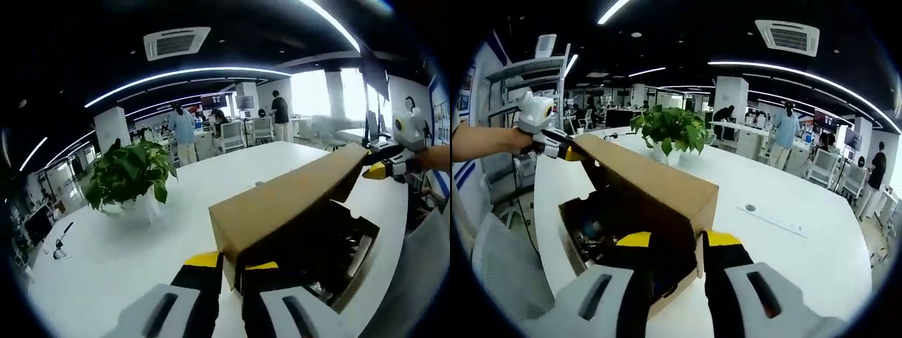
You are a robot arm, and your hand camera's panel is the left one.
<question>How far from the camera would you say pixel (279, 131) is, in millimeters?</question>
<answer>3376 mm, roughly.</answer>
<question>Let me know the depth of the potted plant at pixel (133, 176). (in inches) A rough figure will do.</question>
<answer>Its depth is about 13 in.</answer>
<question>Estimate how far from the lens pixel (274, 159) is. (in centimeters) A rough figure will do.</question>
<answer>Somewhere near 85 cm.</answer>
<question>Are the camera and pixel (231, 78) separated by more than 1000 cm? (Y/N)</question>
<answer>N</answer>
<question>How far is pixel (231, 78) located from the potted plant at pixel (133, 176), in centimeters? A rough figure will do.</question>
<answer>roughly 572 cm</answer>
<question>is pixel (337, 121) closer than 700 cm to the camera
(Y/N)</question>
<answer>Y</answer>
